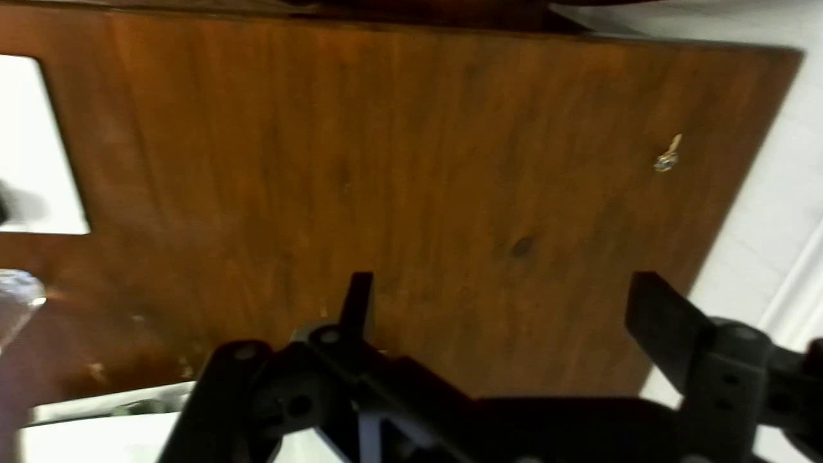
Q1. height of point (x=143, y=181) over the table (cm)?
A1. 0.0 centimetres.

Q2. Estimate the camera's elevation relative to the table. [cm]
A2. 51.6 centimetres.

